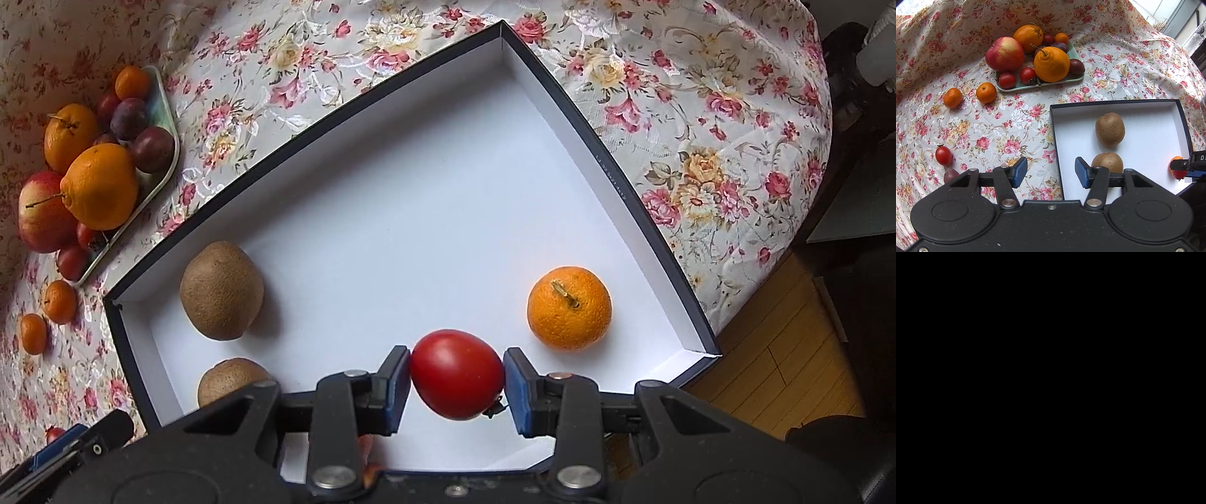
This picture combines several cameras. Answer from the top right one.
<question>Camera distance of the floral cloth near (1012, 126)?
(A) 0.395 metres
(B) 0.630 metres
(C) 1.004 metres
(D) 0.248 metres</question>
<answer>D</answer>
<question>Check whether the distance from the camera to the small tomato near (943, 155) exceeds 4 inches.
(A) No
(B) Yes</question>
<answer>B</answer>
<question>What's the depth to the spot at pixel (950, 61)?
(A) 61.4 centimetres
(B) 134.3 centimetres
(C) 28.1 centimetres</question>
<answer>C</answer>
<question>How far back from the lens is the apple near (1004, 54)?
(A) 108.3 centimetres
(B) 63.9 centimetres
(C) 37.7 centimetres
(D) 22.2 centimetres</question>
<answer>D</answer>
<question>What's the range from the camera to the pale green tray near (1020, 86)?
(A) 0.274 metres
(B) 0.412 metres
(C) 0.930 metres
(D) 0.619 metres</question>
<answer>A</answer>
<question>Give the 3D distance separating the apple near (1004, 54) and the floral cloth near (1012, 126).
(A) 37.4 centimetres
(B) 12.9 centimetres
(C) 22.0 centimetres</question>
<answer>B</answer>
